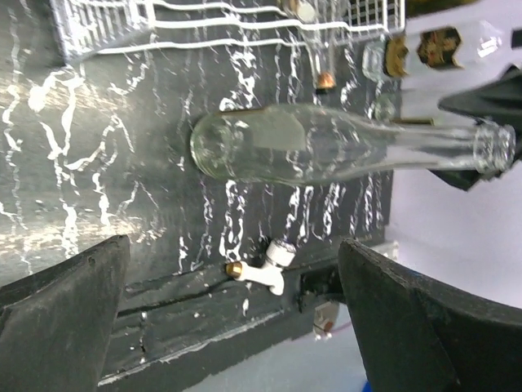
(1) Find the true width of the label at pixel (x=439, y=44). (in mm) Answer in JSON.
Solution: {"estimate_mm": 60}
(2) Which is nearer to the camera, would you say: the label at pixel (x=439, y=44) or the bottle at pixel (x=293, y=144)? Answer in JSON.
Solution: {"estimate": "bottle"}
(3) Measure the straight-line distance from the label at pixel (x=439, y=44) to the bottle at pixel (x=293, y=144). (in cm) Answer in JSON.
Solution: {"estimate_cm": 44.3}
